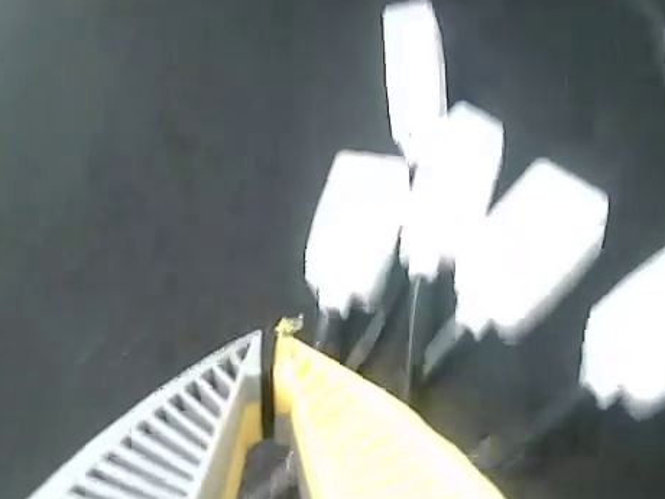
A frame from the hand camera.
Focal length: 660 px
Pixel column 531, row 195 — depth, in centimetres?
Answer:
24.0 cm
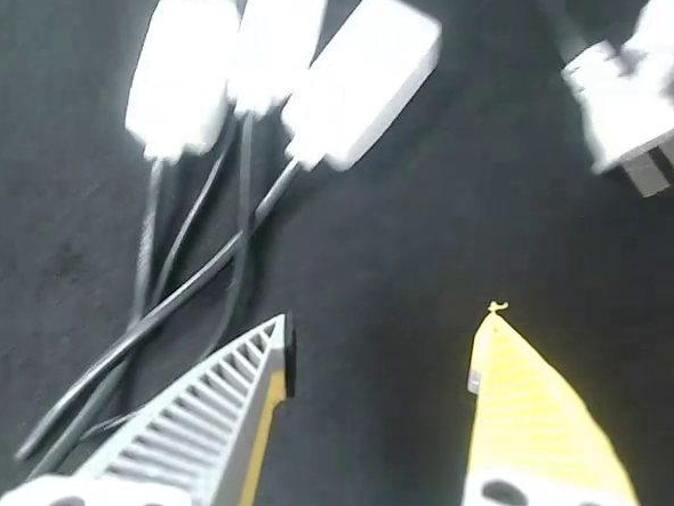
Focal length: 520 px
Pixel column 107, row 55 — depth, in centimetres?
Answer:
20.6 cm
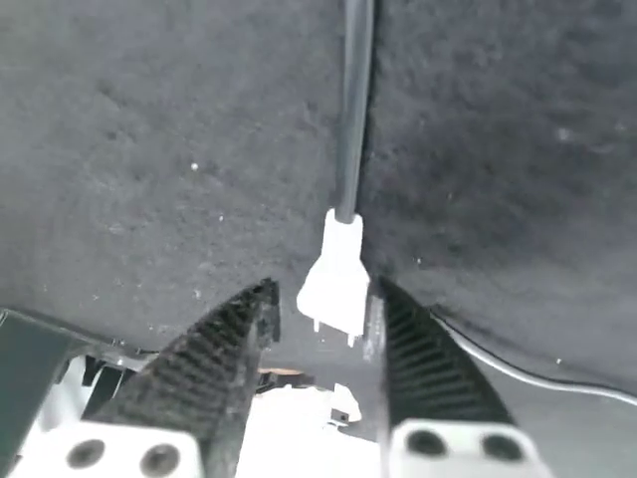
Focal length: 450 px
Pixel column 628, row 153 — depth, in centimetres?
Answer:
8.4 cm
